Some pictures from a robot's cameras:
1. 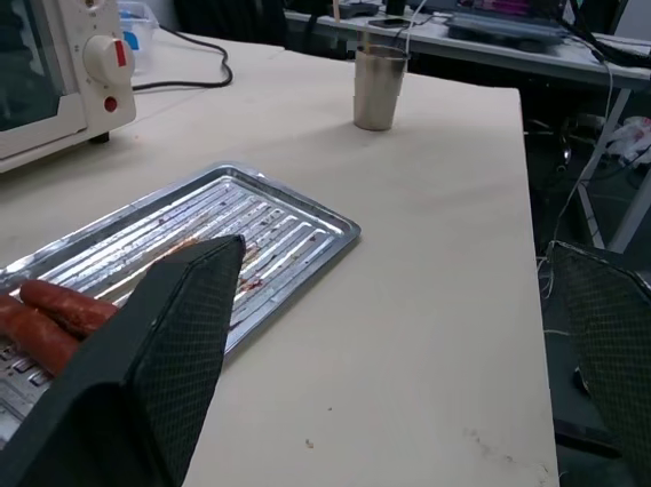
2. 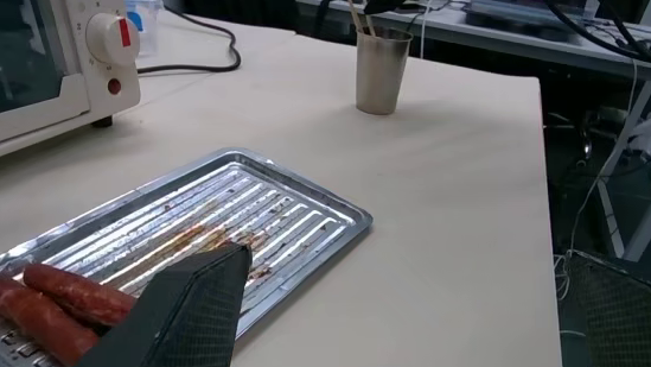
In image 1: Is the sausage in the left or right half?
left
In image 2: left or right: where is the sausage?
left
